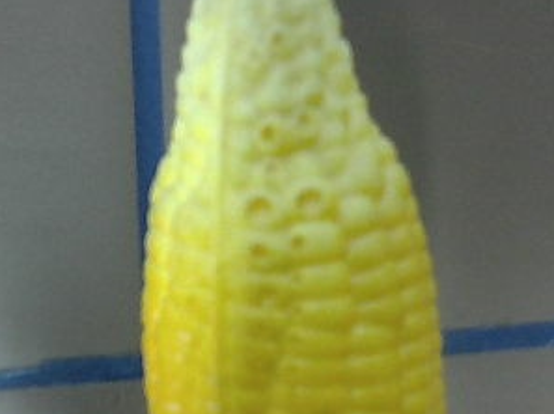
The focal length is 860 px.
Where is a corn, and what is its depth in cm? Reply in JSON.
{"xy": [295, 373], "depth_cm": 12.4}
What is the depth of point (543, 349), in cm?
33.4
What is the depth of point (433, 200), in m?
0.317
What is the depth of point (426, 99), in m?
0.310
